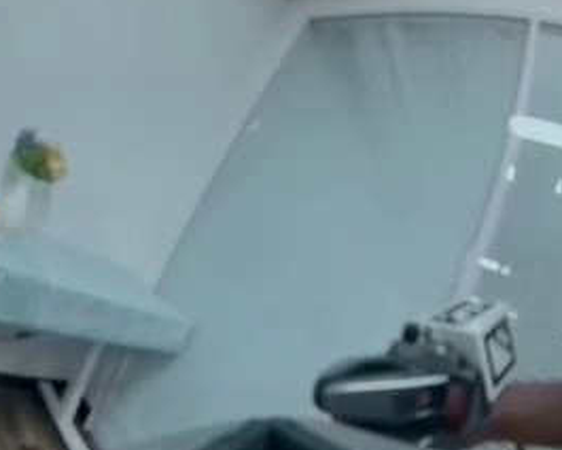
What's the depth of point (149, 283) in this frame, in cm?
~134 centimeters
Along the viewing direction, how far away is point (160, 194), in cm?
~151 centimeters
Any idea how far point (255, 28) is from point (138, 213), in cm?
~123 centimeters
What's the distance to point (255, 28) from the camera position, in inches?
~68 inches
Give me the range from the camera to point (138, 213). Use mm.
~1447 millimeters
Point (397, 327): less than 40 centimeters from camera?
Nope
